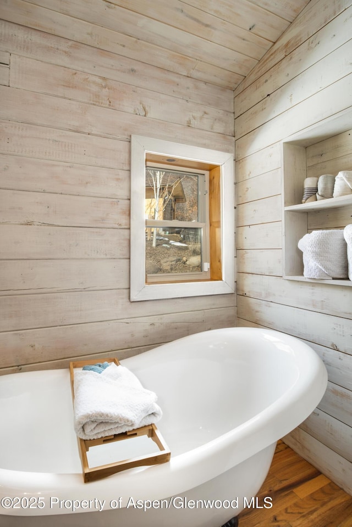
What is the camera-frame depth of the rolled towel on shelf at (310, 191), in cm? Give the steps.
Edges: (311, 177), (308, 201)
Physical span across the line of sight ≈ 13.0 cm
Span in pixels = √((311 − 308)² + (201 − 177)²) = 24 px
Focal length ≈ 280 px
Distance = focal length × physical span ÷ span in pixels = 280 × 13.0 ÷ 24 = 151.7 cm
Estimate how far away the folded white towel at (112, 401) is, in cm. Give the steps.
Edges: (74, 411), (162, 411)
Physical span across the line of sight ≈ 27.1 cm
Span in pixels = 162 − 74 = 88 px
Distance = focal length × physical span ÷ span in pixels = 280 × 27.1 ÷ 88 = 86.2 cm
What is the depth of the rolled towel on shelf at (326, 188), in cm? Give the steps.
Edges: (326, 174), (324, 199)
Physical span across the line of sight ≈ 12.3 cm
Span in pixels = √((326 − 324)² + (199 − 174)²) = 25 px
Distance = focal length × physical span ÷ span in pixels = 280 × 12.3 ÷ 25 = 137.8 cm
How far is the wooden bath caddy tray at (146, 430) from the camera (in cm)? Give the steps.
Edges: (97, 359), (126, 470)
Physical span across the line of sight ≈ 29.2 cm
Span in pixels = √((126 − 97)² + (470 − 359)²) = 115 px
Distance = focal length × physical span ÷ span in pixels = 280 × 29.2 ÷ 115 = 71.1 cm
